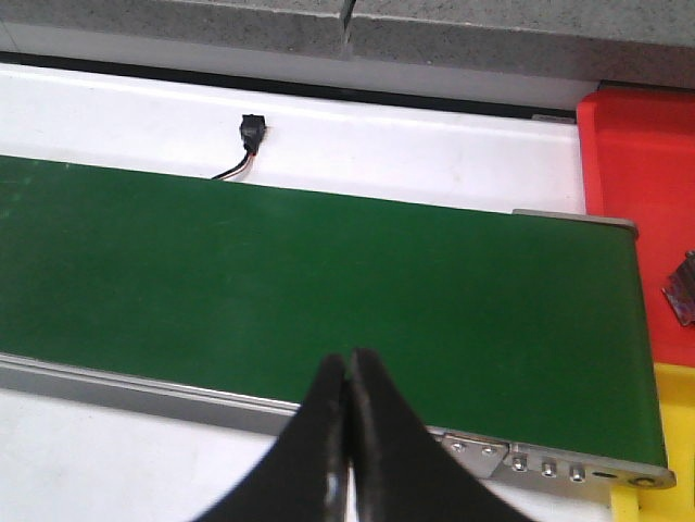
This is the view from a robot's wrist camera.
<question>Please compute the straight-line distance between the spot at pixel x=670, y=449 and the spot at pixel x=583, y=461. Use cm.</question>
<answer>approximately 10.8 centimeters</answer>
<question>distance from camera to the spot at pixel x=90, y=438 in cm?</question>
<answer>approximately 35.1 centimeters</answer>
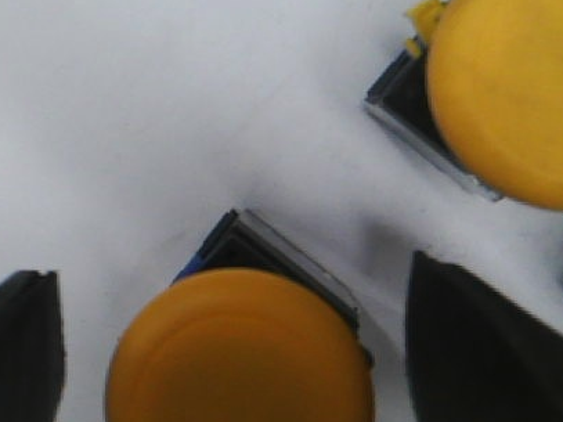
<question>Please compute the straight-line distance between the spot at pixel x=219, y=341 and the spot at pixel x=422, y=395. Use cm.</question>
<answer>approximately 4.3 centimeters</answer>
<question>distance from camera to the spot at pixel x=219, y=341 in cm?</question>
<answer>approximately 9.6 centimeters</answer>
